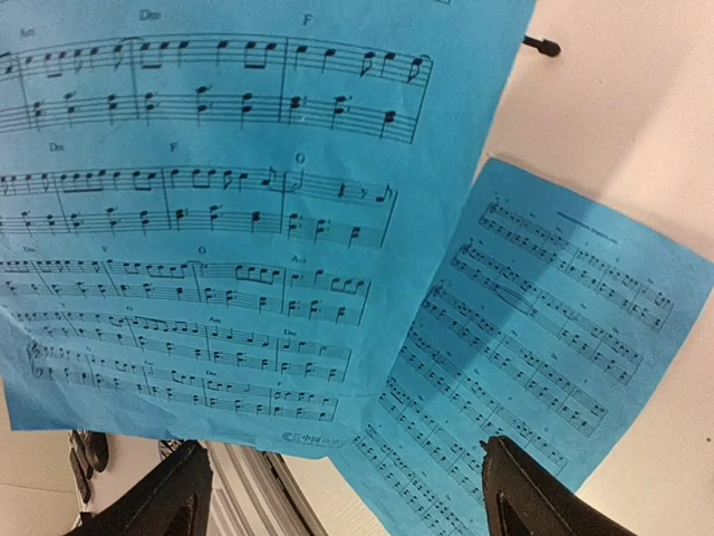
Which of these is closer to the viewer: the surface at (661, 438) or the surface at (542, 290)?
A) the surface at (542, 290) B) the surface at (661, 438)
-> B)
What's the front-to-back distance from the surface at (193, 421) to the surface at (524, 193), relative to the camera?
A) 22.7 centimeters B) 10.9 centimeters C) 15.7 centimeters
-> B)
Is the surface at (560, 417) nearer to the camera than the surface at (60, 453), or the other way round?
A) the surface at (560, 417) B) the surface at (60, 453)
-> A)
Calculate the distance from the surface at (542, 290) to the surface at (60, 453).
A) 164.0 centimeters B) 93.2 centimeters
-> A)
Estimate the distance from the camera to the surface at (519, 420).
A) 23.1 centimeters B) 44.9 centimeters
-> A)
